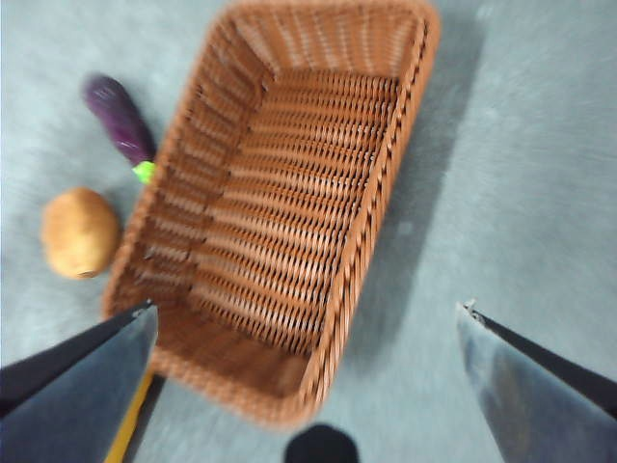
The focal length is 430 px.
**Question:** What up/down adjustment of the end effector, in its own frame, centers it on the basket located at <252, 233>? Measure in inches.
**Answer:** The up/down move of the end effector in its own frame that lines it up with the basket located at <252, 233> is 2.3 inches down.

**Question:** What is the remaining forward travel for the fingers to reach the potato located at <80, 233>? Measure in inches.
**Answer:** Measured along the approach axis, the fingertips are short of the potato located at <80, 233> by 9.0 inches.

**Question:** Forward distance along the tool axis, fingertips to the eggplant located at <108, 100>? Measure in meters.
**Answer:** The forward distance from the fingertips along the approach axis to the eggplant located at <108, 100> is 0.323 meters.

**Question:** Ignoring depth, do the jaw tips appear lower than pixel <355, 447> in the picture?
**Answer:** No.

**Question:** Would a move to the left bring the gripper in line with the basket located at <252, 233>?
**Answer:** yes

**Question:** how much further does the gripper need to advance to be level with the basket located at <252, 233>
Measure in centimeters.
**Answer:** In the gripper's forward direction, the gap from the tips to the basket located at <252, 233> measures 21.3 centimeters.

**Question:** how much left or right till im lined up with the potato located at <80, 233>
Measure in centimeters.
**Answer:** To line the gripper up with the potato located at <80, 233>, it needs to move 19.9 centimeters to the left.

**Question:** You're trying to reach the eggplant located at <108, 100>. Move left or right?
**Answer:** From the hand's current position, the eggplant located at <108, 100> is to the left.

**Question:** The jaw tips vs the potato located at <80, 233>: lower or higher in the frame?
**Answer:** The jaw tips are lower in the frame.

